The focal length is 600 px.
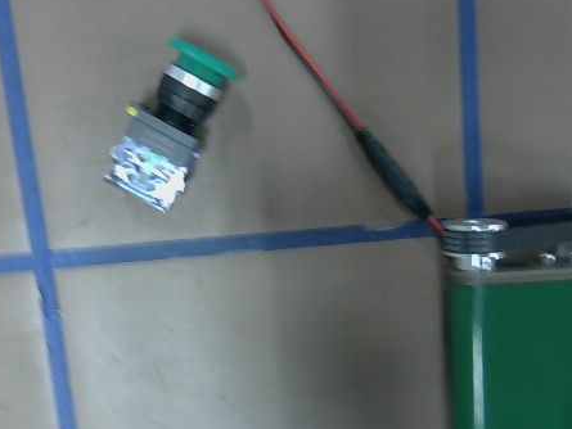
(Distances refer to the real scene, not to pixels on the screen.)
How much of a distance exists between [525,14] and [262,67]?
144mm

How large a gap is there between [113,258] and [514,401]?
0.704 feet

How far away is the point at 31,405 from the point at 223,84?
0.678ft

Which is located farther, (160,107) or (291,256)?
(291,256)

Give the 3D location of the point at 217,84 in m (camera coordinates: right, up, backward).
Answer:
(-0.033, 0.064, -0.294)

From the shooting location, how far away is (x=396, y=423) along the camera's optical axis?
0.344 meters

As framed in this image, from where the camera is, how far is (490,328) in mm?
266

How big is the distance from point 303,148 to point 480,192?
0.332 ft

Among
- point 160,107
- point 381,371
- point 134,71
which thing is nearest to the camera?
point 160,107

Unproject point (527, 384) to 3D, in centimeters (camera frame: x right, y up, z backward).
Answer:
(11.1, -7.8, -27.2)

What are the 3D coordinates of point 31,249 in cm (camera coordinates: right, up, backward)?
(-13.7, -1.9, -31.8)

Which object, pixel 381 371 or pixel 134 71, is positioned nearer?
pixel 134 71

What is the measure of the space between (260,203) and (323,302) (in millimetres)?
66

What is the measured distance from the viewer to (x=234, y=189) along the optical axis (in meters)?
0.324

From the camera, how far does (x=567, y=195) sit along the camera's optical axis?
0.338 metres

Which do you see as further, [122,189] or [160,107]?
[122,189]

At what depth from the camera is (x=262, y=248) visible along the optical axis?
328 mm

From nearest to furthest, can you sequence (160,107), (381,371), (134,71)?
(160,107)
(134,71)
(381,371)

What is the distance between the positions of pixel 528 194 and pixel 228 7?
0.193 metres

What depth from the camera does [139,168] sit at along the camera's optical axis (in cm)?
29.2

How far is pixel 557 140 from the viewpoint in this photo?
0.335 m

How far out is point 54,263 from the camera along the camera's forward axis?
0.320 m

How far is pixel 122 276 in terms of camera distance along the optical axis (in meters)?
0.324
